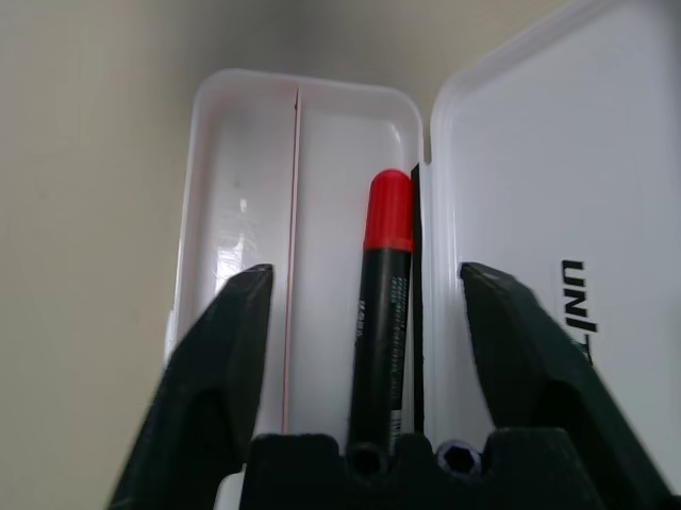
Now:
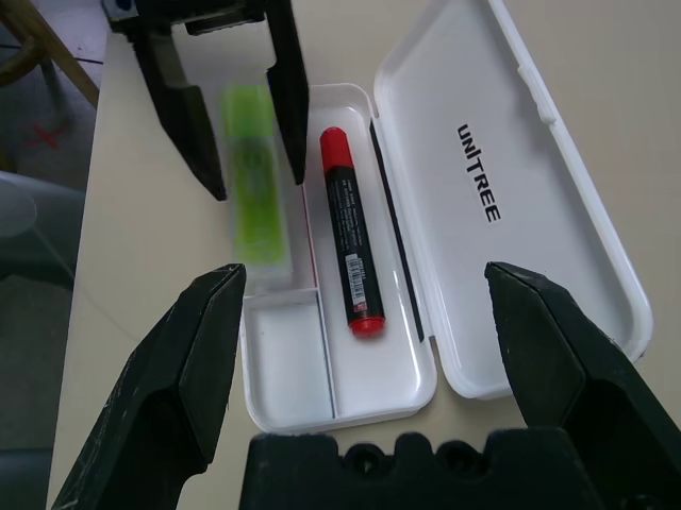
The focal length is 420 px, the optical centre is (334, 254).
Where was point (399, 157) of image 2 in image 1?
[447, 241]
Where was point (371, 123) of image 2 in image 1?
[417, 169]
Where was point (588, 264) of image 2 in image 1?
out of view
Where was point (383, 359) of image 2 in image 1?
out of view
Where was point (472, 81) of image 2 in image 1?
[618, 196]
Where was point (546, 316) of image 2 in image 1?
on the gripper
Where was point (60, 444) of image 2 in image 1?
out of view
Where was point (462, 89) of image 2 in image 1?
[591, 198]
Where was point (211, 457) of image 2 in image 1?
on the gripper
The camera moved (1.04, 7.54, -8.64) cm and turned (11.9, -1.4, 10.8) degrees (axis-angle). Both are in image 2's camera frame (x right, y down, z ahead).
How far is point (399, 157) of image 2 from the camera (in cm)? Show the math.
Match in image 1: (447, 241)
Lens distortion: small
Without the rotation = (447, 241) rotated by (-11.9, 1.4, -10.8) degrees = (463, 306)
Shift in y = 306 - 157 = 149 px
Pixels from centre = 306 - 254 = 52 px
Depth = (focal length * move down - pixels from centre * move ahead) / shift = (420 * 7.54 - 52 * (-8.64)) / 149 = (3166.8 - (-449.28)) / 149 = 3616.08 / 149 = 24.3 cm
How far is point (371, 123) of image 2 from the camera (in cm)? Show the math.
Match in image 1: (417, 169)
Lens distortion: small
Without the rotation = (417, 169) rotated by (-11.9, 1.4, -10.8) degrees = (417, 242)
Shift in y = 242 - 123 = 119 px
Pixels from centre = 242 - 254 = -12 px
Depth = (focal length * move down - pixels from centre * move ahead) / shift = (420 * 7.54 - (-12) * (-8.64)) / 119 = (3166.8 - 103.68) / 119 = 3063.12 / 119 = 25.7 cm
